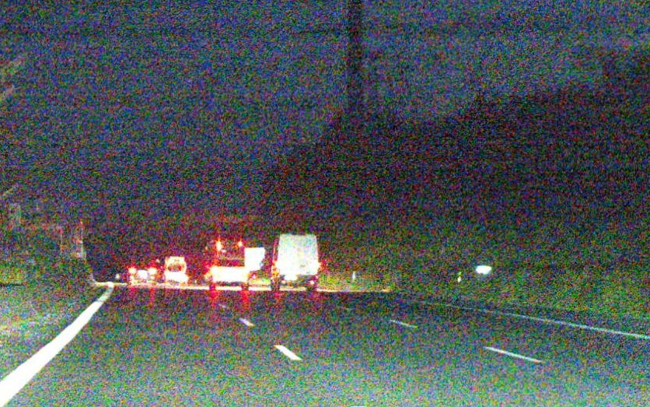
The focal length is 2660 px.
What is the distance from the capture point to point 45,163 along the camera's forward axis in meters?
78.8

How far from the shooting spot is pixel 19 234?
7376cm

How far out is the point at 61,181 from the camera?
7913 cm

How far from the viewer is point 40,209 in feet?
256
